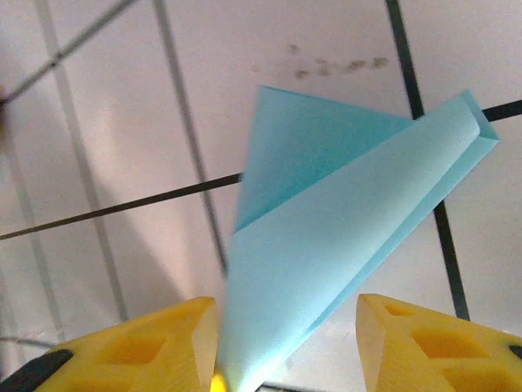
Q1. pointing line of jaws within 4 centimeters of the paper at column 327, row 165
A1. yes

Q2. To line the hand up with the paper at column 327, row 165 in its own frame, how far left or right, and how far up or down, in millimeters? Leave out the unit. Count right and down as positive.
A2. 16, -23

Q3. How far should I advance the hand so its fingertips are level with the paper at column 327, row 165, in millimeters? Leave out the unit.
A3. 48

